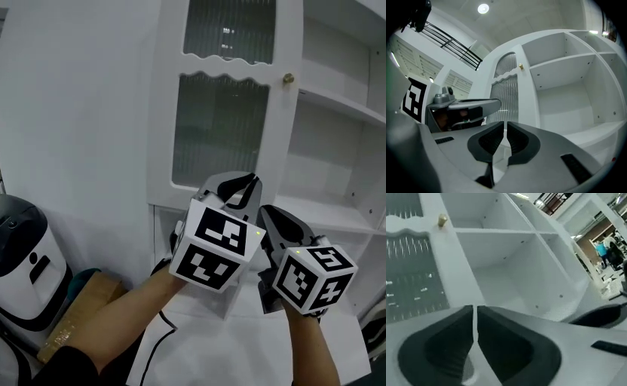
> How much farther into the scene does point (545, 228) lie than the knob seen at (442, 221)? Report lengths in inches. Answer in JSON.
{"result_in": 21.5}
> So how far away from us is point (395, 211) in this picture? Report lengths in inches. Answer in JSON.
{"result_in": 6.2}
> Could you estimate how far point (514, 227) is from the camera? Report lengths in inches. Answer in JSON.
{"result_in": 22.5}
> What is the depth value of point (394, 194)? Report lengths in inches. Answer in JSON.
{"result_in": 6.3}
